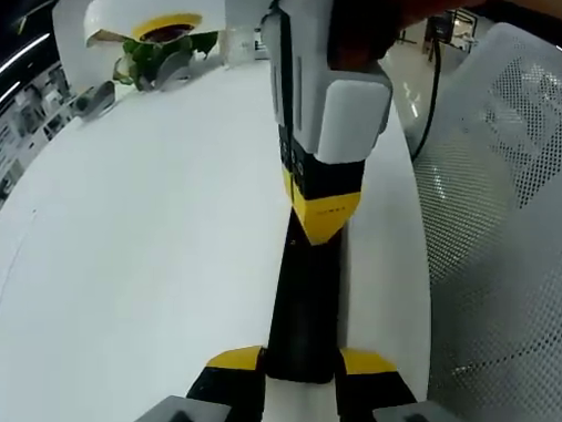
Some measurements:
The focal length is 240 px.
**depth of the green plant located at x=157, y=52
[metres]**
0.416 metres from the camera.

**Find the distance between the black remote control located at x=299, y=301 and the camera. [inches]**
Roughly 5.1 inches.

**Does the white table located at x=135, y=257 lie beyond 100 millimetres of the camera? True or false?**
True.

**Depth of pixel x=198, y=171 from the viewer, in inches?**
Somewhere near 9.1 inches.

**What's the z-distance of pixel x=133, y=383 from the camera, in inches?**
The depth is 4.2 inches.

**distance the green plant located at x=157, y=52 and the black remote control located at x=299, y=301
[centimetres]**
About 61.6 centimetres, straight-line.

